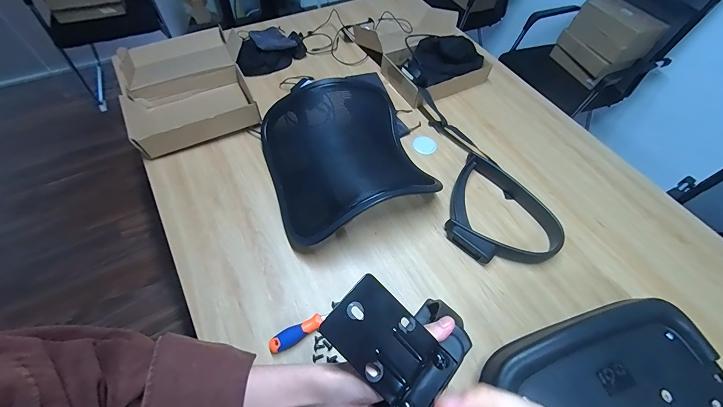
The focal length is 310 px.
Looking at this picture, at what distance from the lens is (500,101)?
3.443 feet

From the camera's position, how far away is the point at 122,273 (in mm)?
1487

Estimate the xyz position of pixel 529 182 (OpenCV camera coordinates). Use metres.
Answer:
(0.478, -0.059, 0.894)

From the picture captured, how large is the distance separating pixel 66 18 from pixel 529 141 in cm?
241.2

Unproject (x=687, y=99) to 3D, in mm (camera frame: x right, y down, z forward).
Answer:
(1699, -542, 1637)

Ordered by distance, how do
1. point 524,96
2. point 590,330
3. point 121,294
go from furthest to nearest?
point 121,294, point 524,96, point 590,330

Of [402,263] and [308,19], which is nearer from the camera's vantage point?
[402,263]

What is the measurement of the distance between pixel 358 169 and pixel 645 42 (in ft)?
5.31

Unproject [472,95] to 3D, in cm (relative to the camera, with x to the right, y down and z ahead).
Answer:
(38.0, -36.9, 107.4)

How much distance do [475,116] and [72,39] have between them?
2.24 m

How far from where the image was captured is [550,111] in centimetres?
100.3

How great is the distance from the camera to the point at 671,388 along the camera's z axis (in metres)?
0.54

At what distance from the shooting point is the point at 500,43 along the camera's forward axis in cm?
223.2

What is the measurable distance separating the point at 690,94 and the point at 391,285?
2004 mm

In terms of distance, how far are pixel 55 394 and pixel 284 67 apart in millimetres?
1062

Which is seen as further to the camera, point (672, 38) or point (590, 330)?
point (672, 38)

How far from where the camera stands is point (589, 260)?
0.76 metres

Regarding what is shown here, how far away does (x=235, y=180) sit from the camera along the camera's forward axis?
2.694ft

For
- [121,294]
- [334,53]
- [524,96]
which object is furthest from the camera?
[121,294]

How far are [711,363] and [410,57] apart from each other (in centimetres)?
105.3

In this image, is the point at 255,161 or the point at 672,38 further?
the point at 672,38

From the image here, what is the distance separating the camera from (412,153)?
89.7 centimetres

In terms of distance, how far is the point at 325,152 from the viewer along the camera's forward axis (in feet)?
2.77
